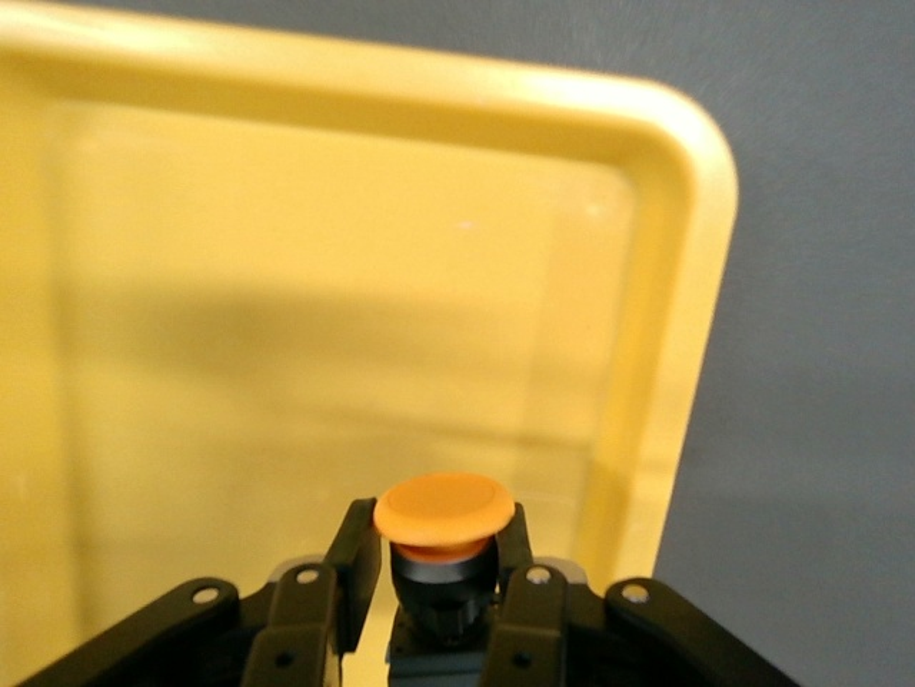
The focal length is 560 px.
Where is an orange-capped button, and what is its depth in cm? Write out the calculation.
Position in the image: (445, 518)
Edge pixels: (373, 513), (513, 513)
Size in pixels = 513 − 373 = 140 px
Real size ≈ 3.6 cm
Distance from the camera = focal length × real size / size in pixels = 560 × 3.6 / 140 = 14.4 cm
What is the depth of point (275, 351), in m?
0.222
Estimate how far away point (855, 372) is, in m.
0.223
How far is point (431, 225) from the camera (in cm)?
21.0
